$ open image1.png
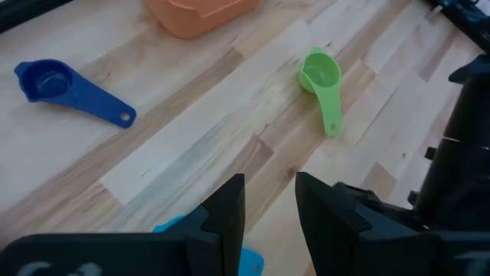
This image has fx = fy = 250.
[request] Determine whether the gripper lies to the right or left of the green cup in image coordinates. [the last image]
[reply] left
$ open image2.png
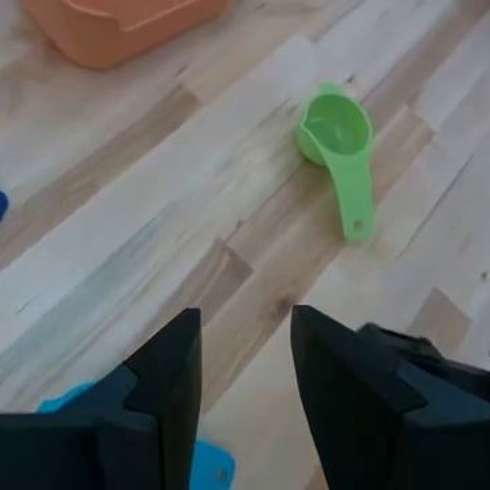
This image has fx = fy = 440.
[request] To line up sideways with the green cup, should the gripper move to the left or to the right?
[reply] right
